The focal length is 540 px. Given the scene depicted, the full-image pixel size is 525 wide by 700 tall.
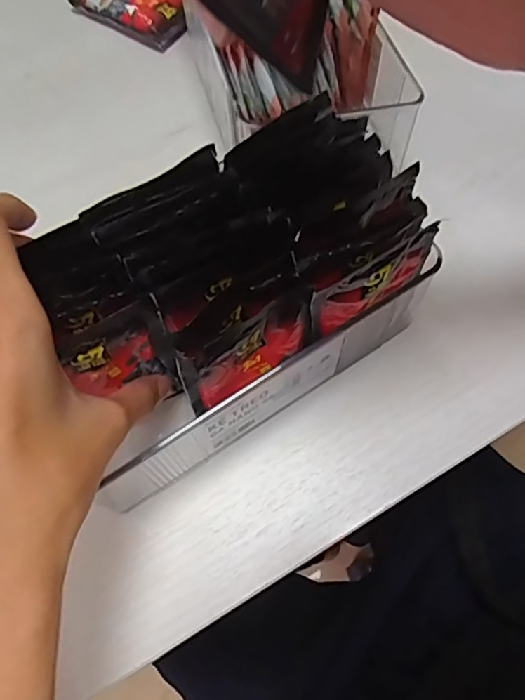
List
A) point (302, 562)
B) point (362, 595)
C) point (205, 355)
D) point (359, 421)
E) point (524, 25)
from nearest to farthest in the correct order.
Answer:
point (524, 25) → point (205, 355) → point (302, 562) → point (359, 421) → point (362, 595)

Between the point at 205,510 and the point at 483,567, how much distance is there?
0.308 meters

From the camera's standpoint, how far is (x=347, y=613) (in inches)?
18.80

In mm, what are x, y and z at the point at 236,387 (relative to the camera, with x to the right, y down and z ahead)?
(-12, 17, 252)

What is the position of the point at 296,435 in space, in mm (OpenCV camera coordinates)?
(19, 49, 305)

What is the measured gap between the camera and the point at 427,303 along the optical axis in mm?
331

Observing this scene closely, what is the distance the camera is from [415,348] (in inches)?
12.70

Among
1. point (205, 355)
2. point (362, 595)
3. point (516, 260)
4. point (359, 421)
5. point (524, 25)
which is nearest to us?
point (524, 25)

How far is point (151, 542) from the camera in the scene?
28.2 cm

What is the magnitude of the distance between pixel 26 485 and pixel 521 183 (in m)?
0.356

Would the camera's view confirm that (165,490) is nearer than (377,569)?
Yes

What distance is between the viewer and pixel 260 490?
0.291m

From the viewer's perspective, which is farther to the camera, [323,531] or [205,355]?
[323,531]

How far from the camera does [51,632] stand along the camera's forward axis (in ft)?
0.568

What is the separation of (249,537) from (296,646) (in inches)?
9.72

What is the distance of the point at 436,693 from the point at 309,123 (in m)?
0.437

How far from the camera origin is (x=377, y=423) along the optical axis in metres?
0.306

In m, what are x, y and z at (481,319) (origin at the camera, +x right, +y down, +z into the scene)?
(0.133, -0.019, 0.329)

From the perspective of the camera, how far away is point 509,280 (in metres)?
0.336

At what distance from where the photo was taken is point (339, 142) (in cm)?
26.0

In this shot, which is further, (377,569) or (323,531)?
(377,569)

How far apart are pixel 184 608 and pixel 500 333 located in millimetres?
236

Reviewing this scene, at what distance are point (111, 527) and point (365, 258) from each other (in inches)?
7.40
